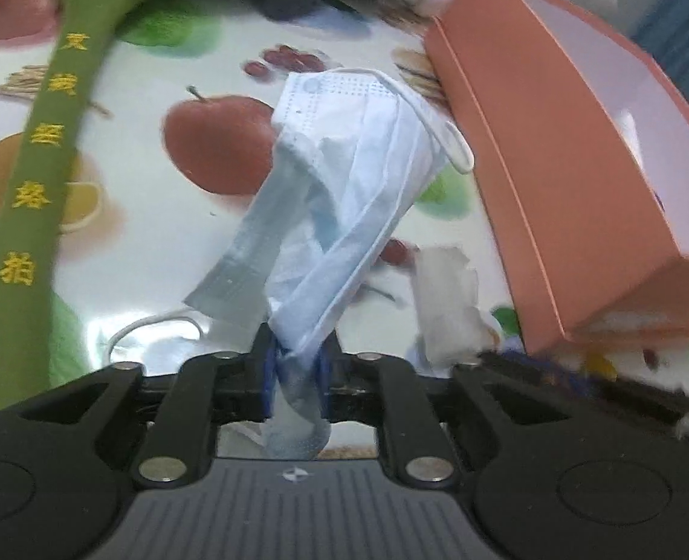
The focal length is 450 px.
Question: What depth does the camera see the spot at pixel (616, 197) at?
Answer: 21.3 centimeters

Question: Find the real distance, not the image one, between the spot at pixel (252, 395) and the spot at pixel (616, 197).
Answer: 21.7 centimeters

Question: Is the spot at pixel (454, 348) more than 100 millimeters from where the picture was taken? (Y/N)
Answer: Y

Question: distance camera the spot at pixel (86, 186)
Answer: 20.5 centimeters

